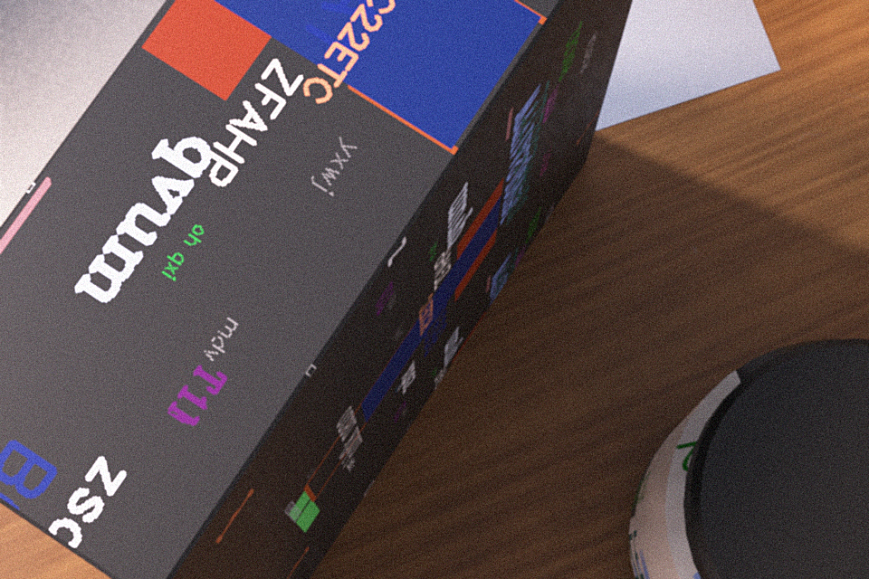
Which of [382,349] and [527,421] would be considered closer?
[382,349]

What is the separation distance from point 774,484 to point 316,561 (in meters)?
0.142

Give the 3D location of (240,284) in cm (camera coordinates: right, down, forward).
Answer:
(-3.3, -0.1, 29.5)

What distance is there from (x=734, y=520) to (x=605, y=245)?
0.454 ft

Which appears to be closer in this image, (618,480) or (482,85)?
(482,85)

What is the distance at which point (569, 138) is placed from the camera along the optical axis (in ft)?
1.447

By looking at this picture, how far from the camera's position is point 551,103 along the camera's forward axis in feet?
1.215

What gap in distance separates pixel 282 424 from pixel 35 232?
0.174ft

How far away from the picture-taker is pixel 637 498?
47.9 centimetres

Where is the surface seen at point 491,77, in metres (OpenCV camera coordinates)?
(0.010, -0.037, 0.303)

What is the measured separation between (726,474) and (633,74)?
6.60 inches

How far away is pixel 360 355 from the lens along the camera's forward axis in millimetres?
331

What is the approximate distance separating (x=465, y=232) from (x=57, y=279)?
3.89 inches

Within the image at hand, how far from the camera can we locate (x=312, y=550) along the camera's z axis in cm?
45.4

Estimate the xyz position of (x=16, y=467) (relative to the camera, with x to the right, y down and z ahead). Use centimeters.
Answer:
(-6.8, 2.9, 28.8)

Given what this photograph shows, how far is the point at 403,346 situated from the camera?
38.0 centimetres

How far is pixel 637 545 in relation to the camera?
1.538 ft

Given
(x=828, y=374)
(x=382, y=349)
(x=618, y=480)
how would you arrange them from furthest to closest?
1. (x=618, y=480)
2. (x=828, y=374)
3. (x=382, y=349)

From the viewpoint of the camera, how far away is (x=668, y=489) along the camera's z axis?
0.411 metres

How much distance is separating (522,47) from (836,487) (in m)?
0.144

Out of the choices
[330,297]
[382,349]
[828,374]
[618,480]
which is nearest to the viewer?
[330,297]

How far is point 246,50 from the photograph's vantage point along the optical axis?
0.304m

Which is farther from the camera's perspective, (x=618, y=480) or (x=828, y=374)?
(x=618, y=480)
